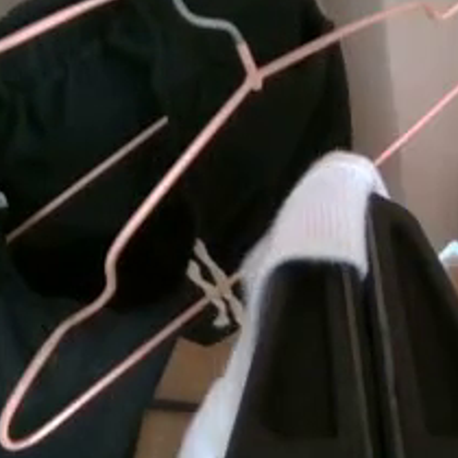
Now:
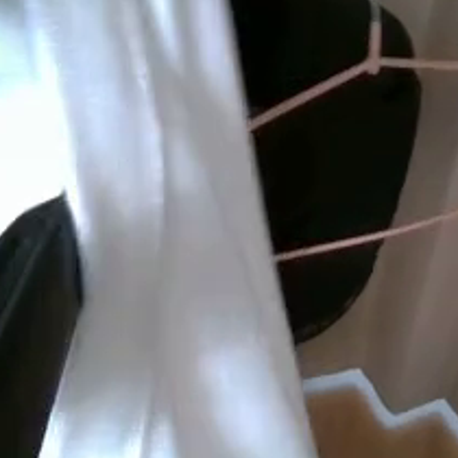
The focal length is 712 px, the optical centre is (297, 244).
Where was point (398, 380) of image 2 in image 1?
hidden
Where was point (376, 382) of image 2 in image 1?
hidden
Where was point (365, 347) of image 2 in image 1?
hidden
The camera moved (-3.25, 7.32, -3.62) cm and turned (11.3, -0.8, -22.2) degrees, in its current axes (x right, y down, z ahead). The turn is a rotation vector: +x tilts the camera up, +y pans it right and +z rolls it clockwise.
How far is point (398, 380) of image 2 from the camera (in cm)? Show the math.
Same point in image 1: hidden, so can't triangulate
Estimated depth ≈ 129.9 cm
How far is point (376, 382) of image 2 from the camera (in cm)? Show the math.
Same point in image 1: hidden, so can't triangulate
Estimated depth ≈ 138.0 cm
